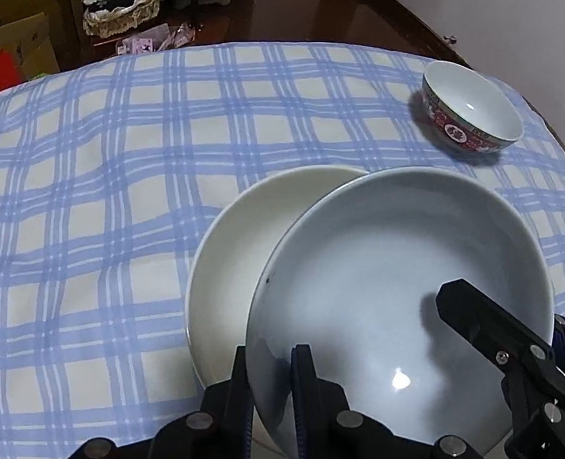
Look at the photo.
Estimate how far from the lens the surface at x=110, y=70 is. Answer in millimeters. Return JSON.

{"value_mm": 271}

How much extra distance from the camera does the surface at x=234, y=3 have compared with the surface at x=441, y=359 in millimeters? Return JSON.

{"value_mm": 1172}

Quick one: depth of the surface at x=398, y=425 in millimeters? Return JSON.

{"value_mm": 118}

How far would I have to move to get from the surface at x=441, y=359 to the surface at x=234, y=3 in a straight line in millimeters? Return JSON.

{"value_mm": 1653}

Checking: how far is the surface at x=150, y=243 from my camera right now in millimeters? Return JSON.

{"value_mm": 197}

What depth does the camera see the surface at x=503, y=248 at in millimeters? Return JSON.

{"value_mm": 114}

